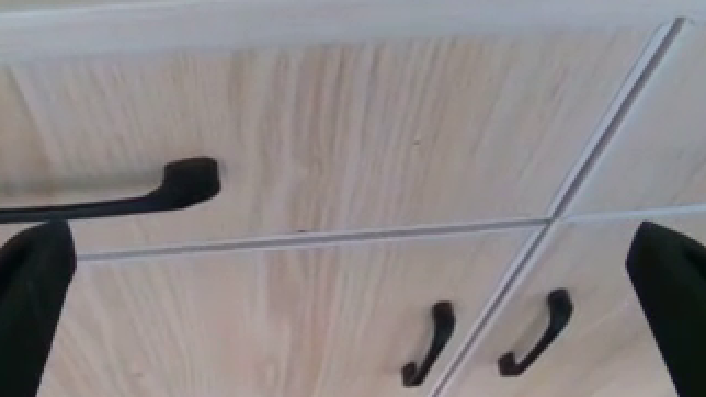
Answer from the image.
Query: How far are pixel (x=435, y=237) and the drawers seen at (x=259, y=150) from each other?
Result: 5 inches.
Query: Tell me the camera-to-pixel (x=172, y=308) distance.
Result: 15 inches.
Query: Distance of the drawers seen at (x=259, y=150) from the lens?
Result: 11 inches.
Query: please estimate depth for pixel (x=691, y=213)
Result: 15 inches.
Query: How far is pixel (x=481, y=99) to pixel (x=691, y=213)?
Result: 7 inches.
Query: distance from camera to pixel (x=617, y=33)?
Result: 10 inches.
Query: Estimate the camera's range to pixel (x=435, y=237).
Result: 14 inches.
